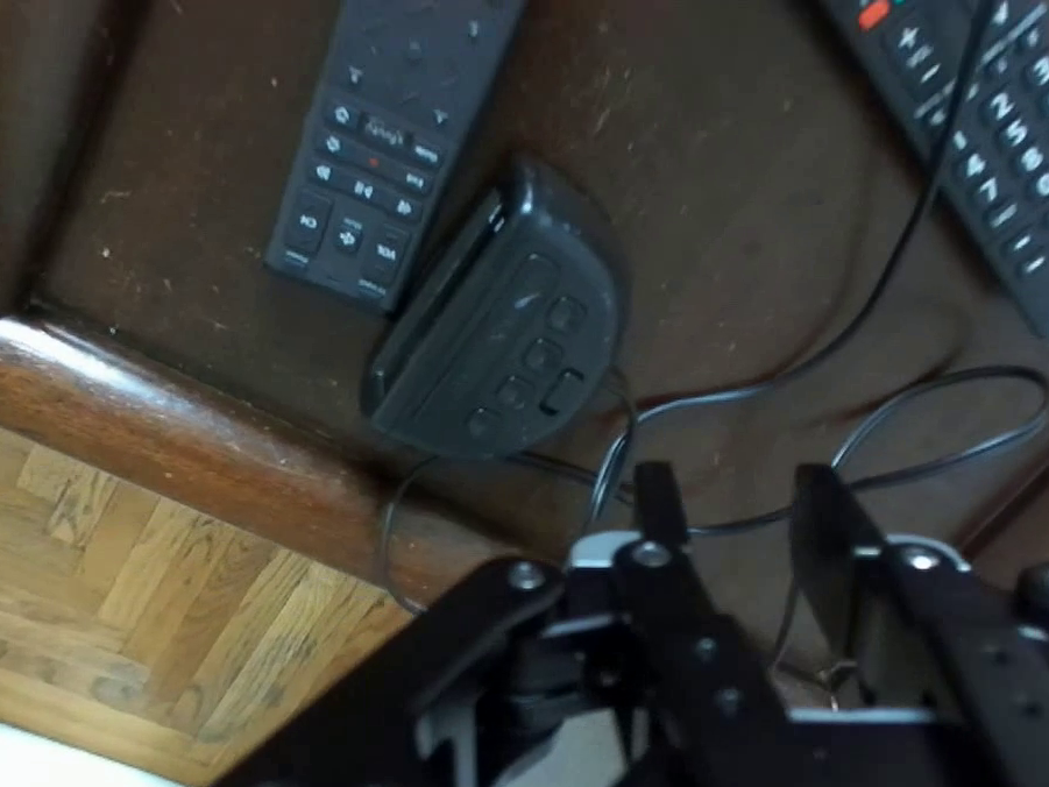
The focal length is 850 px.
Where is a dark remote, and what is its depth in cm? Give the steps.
Location: (417, 50)
Endpoints: (313, 100), (456, 158)
Size in the image = √((456 − 313)² + (158 − 100)²) = 154 px
Real size ≈ 4.3 cm
Depth = focal length × real size / size in the image = 850 × 4.3 / 154 = 23.7 cm
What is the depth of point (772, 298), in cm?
31.1
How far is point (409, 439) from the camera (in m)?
0.283
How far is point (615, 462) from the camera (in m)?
0.323
